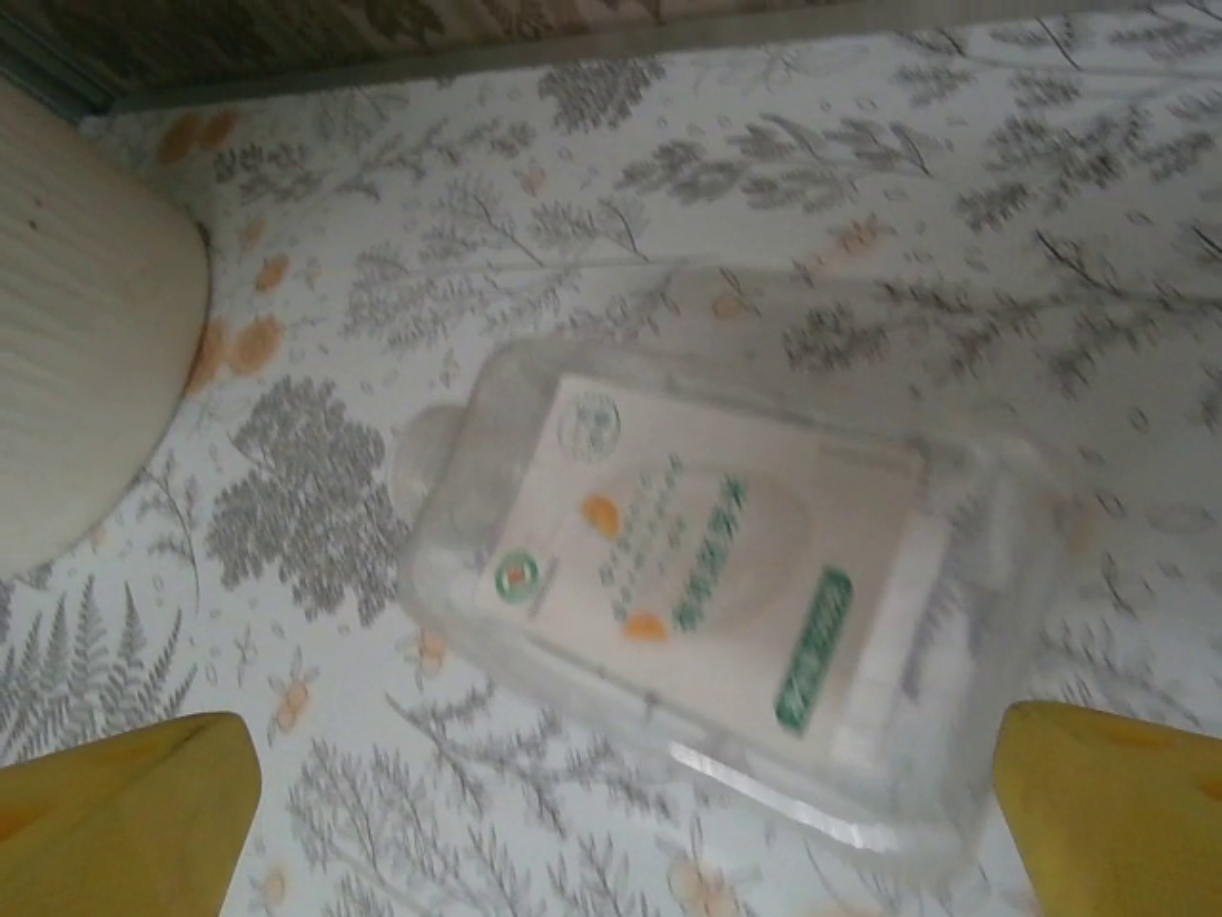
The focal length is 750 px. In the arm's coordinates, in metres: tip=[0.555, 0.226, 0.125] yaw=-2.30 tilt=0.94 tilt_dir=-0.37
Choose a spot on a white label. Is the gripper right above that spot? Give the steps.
White label: pixel (694, 549)
Spot straight below the gripper: (746, 755)
Gap right in the picture ≈ -0.007 m
Gap up in the picture ≈ 0.039 m
Picture right, in the arm's axes = (cos(yaw), sin(yaw)) = (cos(-2.30), sin(-2.30)) = (-0.666, -0.746)
Picture up, in the arm's axes = (-sin(yaw), cos(yaw)) = (0.746, -0.666)
Move = gap right * picture right + gap up * picture up = -0.007 * (-0.666, -0.746) + 0.039 * (0.746, -0.666) = (0.034, -0.021) m
Goal = tip + move = (0.555, 0.226) + (0.034, -0.021) = (0.589, 0.205) m
Distance to move = sqrt(0.034^2 + (-0.021)^2) = 0.040 m
Lined up (within 0.02 m)? 0.040 >= 0.02, so no
